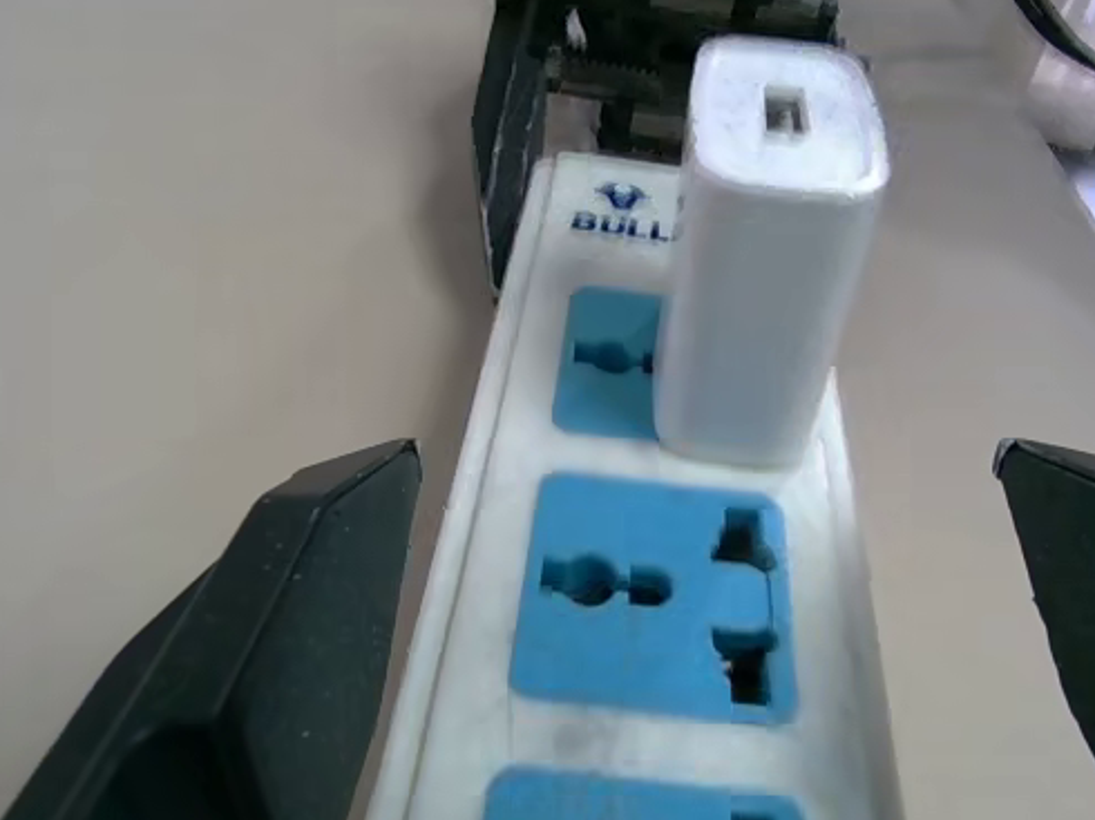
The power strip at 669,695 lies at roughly 10.1 cm from the camera.
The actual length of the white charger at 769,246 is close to 5.7 cm.
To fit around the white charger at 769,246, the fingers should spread 2.2 cm.
